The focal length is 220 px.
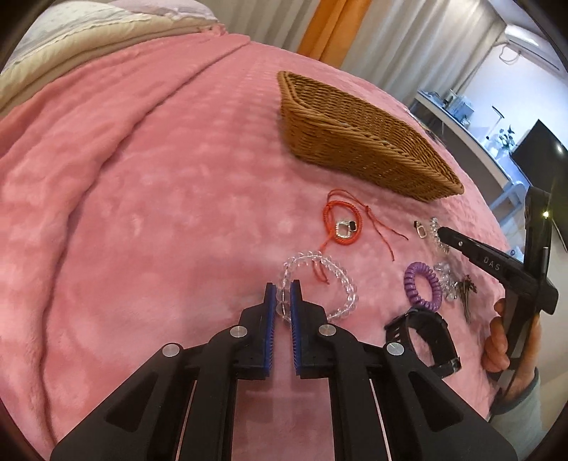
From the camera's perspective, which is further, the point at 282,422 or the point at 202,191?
the point at 202,191

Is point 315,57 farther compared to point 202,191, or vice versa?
point 315,57

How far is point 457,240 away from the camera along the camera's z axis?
0.193 metres

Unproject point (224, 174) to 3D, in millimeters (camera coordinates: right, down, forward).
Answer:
(-49, -50, 169)

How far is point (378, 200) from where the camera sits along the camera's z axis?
0.229 m

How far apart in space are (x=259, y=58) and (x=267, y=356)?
786 mm

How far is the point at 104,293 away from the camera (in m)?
0.086

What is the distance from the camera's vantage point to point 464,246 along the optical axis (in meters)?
0.181

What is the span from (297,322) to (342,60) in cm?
215.4

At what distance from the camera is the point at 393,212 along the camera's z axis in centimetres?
22.7

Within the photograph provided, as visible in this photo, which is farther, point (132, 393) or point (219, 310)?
point (219, 310)

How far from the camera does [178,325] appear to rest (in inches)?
3.76

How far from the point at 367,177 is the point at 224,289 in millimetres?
208

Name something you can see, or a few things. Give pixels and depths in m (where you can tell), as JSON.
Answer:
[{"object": "black watch", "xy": [421, 335], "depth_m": 0.140}, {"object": "desk", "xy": [472, 132]}, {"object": "red cord bracelet", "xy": [342, 227]}, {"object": "clear round-bead bracelet", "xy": [334, 271]}, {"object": "purple coil hair tie", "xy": [421, 289]}]

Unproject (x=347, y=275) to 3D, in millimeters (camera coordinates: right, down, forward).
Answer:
(47, 30, 153)

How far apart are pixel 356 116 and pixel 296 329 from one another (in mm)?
350

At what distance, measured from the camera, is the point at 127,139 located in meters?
0.155

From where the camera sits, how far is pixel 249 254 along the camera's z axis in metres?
0.136
